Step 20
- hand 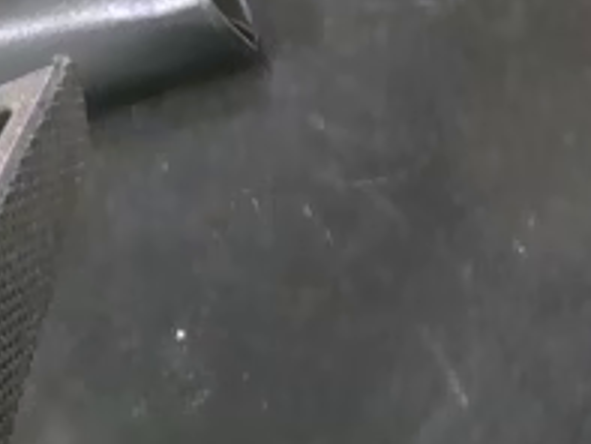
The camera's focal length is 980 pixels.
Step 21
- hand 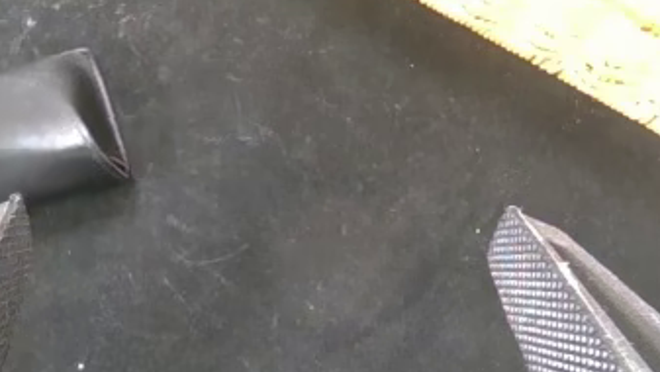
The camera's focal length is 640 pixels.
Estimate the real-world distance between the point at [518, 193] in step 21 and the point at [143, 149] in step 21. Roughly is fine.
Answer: about 166 mm
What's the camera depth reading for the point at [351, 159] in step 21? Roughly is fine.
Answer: about 291 mm
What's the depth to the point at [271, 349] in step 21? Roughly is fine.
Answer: about 268 mm
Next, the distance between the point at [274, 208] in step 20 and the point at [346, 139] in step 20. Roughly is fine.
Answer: about 31 mm
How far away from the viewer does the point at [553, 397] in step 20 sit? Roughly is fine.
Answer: about 276 mm
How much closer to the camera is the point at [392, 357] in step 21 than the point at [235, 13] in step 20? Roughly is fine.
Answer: 49 mm
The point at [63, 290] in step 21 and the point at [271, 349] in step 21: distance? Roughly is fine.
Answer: about 101 mm
